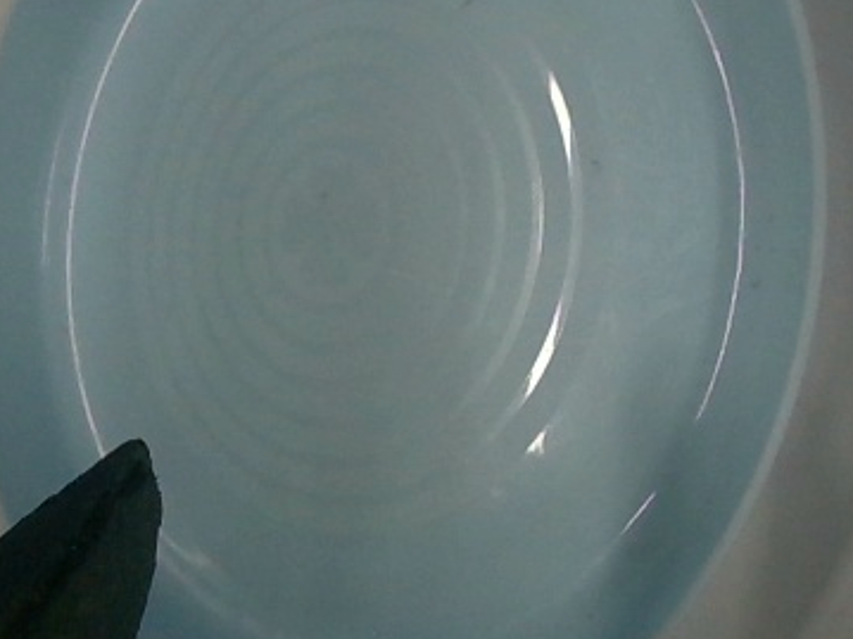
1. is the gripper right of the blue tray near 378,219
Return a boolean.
true
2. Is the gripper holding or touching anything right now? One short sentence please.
The gripper isn't visibly holding anything.
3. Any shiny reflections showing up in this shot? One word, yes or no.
Yes
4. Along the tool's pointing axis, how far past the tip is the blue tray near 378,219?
75 millimetres
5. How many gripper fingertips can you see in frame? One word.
One
